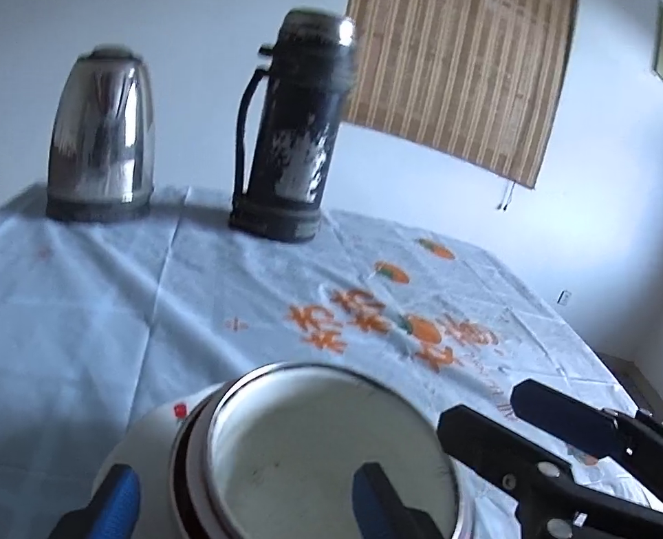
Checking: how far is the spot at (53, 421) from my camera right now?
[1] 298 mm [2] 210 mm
2
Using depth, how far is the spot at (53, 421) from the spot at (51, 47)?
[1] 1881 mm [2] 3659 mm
1
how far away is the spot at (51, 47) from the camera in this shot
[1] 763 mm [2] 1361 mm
2
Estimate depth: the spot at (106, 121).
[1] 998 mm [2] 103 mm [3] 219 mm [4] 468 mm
4
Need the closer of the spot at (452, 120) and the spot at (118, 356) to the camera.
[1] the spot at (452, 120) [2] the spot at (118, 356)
2
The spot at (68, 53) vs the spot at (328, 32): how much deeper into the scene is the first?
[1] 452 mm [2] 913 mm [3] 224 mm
2
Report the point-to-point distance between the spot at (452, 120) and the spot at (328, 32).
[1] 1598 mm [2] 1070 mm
1
